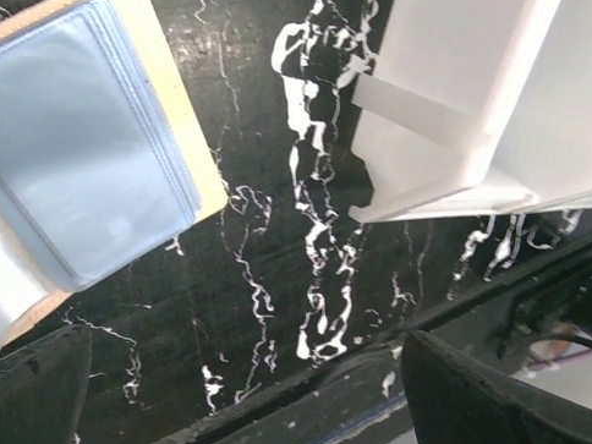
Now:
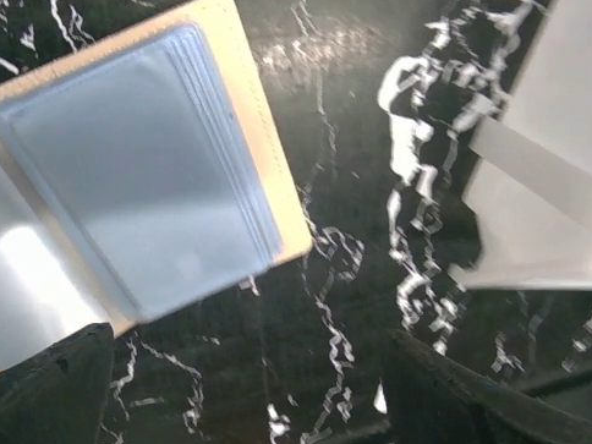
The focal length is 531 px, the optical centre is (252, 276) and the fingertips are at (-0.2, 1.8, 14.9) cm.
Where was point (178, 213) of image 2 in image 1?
[106, 178]
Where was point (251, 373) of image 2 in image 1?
[184, 335]
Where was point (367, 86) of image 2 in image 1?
[261, 51]
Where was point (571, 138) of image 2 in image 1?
[430, 80]
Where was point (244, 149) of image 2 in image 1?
[160, 113]
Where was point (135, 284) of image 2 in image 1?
[70, 253]
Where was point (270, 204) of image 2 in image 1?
[188, 165]
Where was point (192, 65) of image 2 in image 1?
[108, 33]
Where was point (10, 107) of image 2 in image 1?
out of view
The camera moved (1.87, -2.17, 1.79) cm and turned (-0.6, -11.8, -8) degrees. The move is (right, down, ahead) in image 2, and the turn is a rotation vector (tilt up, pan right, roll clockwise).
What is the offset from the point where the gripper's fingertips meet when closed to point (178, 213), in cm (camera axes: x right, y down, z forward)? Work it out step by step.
Same point in image 1: (106, 178)
Lens distortion: small
Without the rotation = (106, 178) rotated by (0.6, 11.8, 8) degrees = (233, 164)
Disparity in x = 233 - 178 = 55 px
Pixels from centre = 233 - 252 = -19 px
Depth = (focal length * move right - pixels from centre * move ahead) / disparity = (531 * 1.87 - (-19) * 1.79) / 55 = (992.97 - (-34.01)) / 55 = 1026.98 / 55 = 18.7 cm
Right of the camera = (x - centre x) * depth / focal length = (178 - 252) * 18.7 / 531 = -2.6 cm
Down from the camera = (y - centre y) * depth / focal length = (213 - 276) * 18.7 / 531 = -2.2 cm
Offset = (right, down, depth) - fingertips = (-2.6, -2.2, 18.7) - (-0.2, 1.8, 14.9) = (-2.4, -4.0, 3.8) cm
Would closing now pinch that exact spot? no
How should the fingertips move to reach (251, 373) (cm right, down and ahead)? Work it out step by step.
Same point in image 1: (184, 335)
Lens distortion: small
Without the rotation = (184, 335) rotated by (0.6, 11.8, 8) degrees = (286, 327)
Disparity in y = 327 - 373 = -46 px
Pixels from centre = 327 - 276 = 51 px
Depth = (focal length * move down - pixels from centre * move ahead) / disparity = (531 * (-2.17) - 51 * 1.79) / (-46) = (-1152.27 - 91.29) / (-46) = -1243.56 / (-46) = 27.0 cm
Right of the camera = (x - centre x) * depth / focal length = (251 - 252) * 27.0 / 531 = -0.1 cm
Down from the camera = (y - centre y) * depth / focal length = (373 - 276) * 27.0 / 531 = 4.9 cm
Offset = (right, down, depth) - fingertips = (-0.1, 4.9, 27.0) - (-0.2, 1.8, 14.9) = (0.1, 3.1, 12.1) cm
Would closing now pinch that exact spot? no
